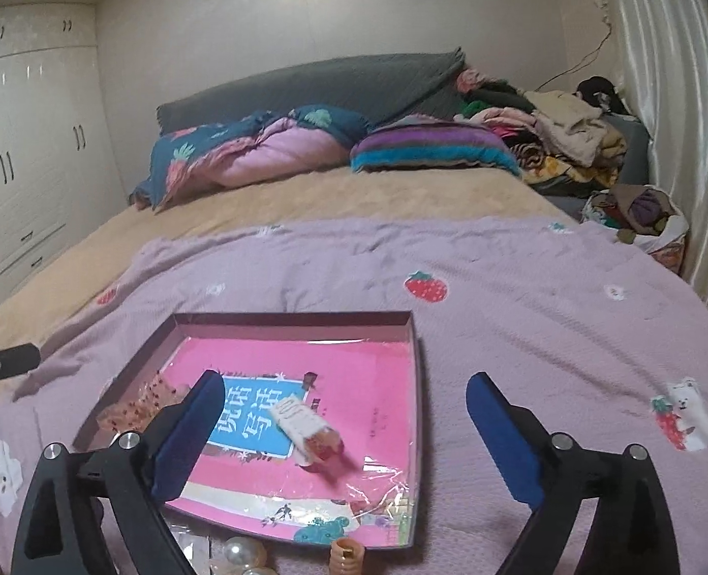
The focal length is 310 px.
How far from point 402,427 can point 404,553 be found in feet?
0.35

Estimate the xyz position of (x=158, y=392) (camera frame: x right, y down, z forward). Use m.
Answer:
(-0.194, 0.104, 0.254)

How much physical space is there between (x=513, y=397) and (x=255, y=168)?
3.943 ft

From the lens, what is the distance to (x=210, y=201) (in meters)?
1.07

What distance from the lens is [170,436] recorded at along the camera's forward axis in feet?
0.22

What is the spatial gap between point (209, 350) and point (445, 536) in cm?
31.9

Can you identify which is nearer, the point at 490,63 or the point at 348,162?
the point at 348,162

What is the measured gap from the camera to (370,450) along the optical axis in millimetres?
220

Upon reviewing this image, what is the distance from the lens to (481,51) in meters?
1.50

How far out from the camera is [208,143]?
1.09 meters

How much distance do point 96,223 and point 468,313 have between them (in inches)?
111.57

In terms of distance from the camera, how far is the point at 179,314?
1.176ft

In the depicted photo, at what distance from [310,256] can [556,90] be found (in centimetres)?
191.8

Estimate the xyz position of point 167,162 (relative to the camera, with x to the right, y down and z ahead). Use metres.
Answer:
(-0.801, -0.542, 1.095)

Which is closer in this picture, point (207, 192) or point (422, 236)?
point (422, 236)

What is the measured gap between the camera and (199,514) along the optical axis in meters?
0.17

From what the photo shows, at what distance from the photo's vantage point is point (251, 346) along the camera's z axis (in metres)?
0.34

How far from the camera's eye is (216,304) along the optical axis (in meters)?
0.42

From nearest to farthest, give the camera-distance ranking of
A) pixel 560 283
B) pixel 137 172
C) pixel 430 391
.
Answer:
1. pixel 430 391
2. pixel 560 283
3. pixel 137 172

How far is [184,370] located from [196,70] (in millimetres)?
2426

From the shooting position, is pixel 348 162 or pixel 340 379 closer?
pixel 340 379

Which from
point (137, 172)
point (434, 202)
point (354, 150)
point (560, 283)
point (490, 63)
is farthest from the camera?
point (137, 172)

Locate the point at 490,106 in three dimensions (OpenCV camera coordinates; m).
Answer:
(0.728, -0.955, 1.333)
